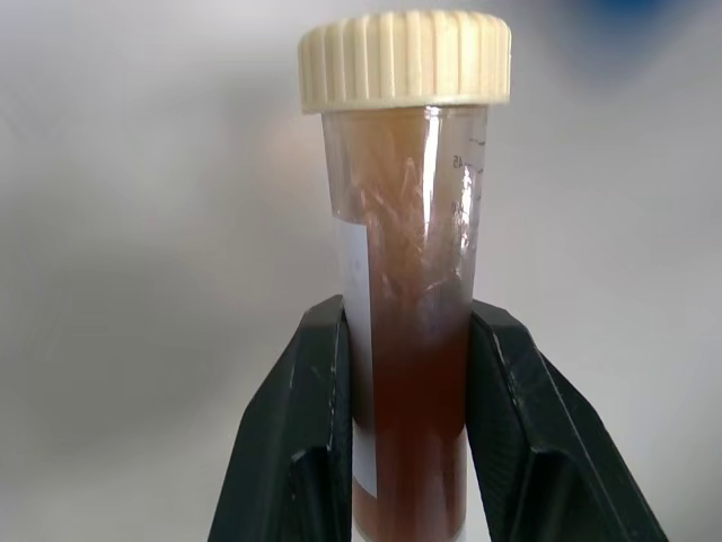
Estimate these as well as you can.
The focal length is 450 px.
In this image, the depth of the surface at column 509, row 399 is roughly 65 mm.
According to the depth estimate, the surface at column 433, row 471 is 82 mm from the camera.
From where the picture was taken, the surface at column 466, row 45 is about 64 mm away.
